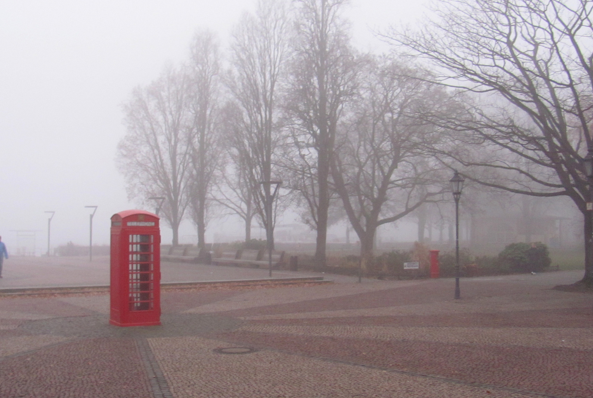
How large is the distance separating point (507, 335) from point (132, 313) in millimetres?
6779

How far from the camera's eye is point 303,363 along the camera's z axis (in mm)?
7757

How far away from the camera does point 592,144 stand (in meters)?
15.8

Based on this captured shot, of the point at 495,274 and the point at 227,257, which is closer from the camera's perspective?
the point at 495,274

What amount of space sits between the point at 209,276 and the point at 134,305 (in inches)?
539

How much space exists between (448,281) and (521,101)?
7.89 m

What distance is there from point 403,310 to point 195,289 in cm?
791

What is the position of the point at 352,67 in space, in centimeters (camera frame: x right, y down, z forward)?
(276, -648, 2822)

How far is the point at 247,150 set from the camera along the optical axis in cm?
3282

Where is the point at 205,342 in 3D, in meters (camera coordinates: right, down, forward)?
(-1.47, 2.32, 9.27)

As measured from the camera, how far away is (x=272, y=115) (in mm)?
32153

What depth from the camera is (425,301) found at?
1547cm

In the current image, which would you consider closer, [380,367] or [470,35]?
[380,367]

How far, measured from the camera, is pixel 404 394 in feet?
20.5

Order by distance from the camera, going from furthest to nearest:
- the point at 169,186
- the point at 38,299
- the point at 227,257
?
the point at 169,186 > the point at 227,257 > the point at 38,299

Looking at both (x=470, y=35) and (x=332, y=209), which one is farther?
(x=332, y=209)

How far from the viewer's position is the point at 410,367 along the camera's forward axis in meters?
7.53

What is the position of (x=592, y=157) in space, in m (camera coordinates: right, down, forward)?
(6.72, -0.94, 13.02)

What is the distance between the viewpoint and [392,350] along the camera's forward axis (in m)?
8.65

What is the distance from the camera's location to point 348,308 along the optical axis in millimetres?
13806

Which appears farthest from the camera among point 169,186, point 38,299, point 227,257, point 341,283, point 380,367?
point 169,186

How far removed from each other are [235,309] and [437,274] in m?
12.9

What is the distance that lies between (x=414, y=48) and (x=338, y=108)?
11864mm
